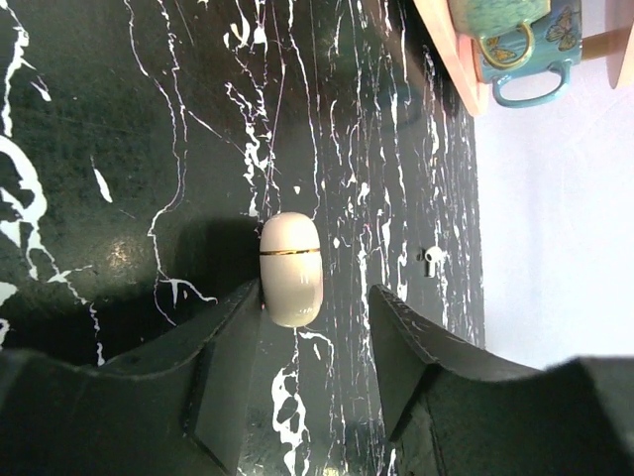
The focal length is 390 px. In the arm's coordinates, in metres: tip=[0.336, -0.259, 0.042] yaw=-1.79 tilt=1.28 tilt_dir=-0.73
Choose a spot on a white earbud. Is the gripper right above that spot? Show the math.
White earbud: at (434, 255)
Going straight down, the gripper lands at: (313, 291)
Gap right in the picture ≈ 0.272 m
Gap up in the picture ≈ 0.036 m
Picture right, in the arm's axes = (cos(yaw), sin(yaw)) = (cos(-1.79), sin(-1.79)) = (-0.217, -0.976)
Picture up, in the arm's axes = (-sin(yaw), cos(yaw)) = (0.976, -0.217)
Move = gap right × picture right + gap up × picture up = 0.272 × (-0.217, -0.976) + 0.036 × (0.976, -0.217) = (-0.024, -0.273) m
New position = tip + move = (0.336, -0.259) + (-0.024, -0.273) = (0.312, -0.532) m
Length of the move = √((-0.024)² + (-0.273)²) = 0.274 m
Lined up (within 0.02 m)? 0.274 ≥ 0.02, so no
